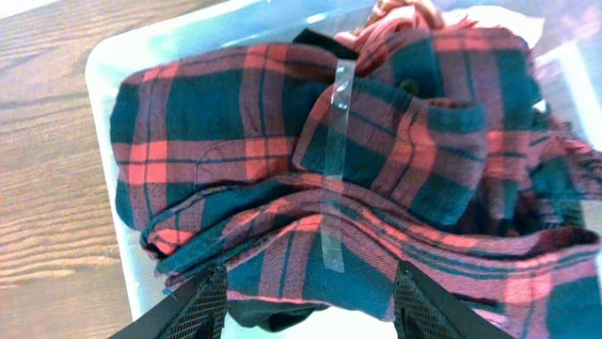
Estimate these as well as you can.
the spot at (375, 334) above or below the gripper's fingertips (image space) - Below.
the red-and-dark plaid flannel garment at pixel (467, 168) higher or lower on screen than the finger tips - Higher.
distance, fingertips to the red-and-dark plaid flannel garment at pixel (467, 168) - 0.116 metres.
